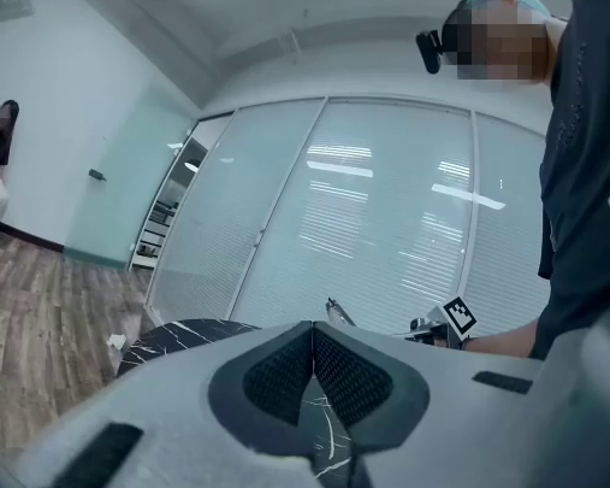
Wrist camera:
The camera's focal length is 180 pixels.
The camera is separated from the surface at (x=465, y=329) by 19.8 cm.
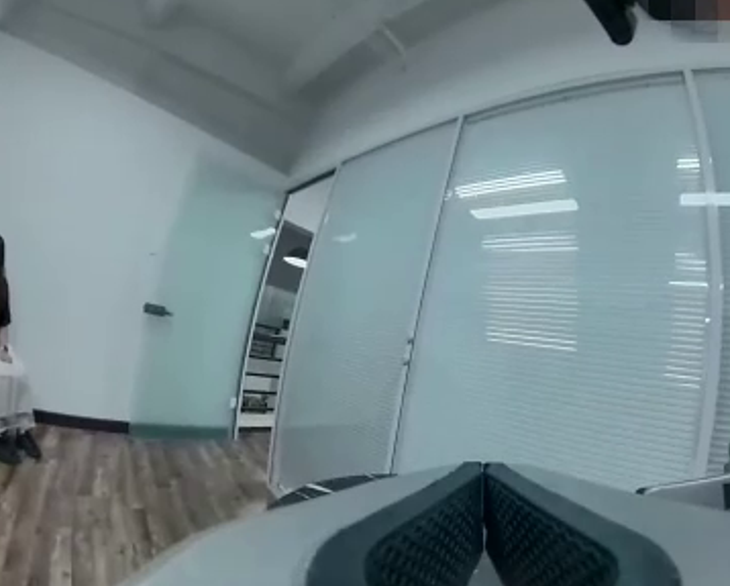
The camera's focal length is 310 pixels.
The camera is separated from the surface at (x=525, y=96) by 120.9 cm.
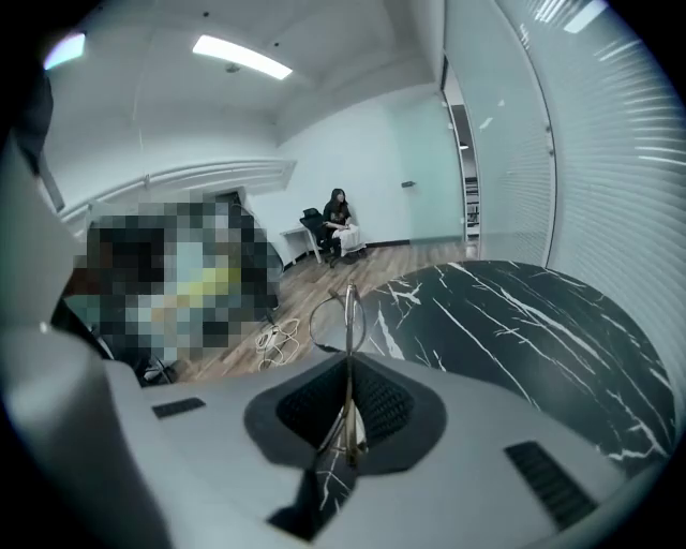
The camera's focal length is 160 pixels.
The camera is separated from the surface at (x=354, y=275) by 228.7 cm.
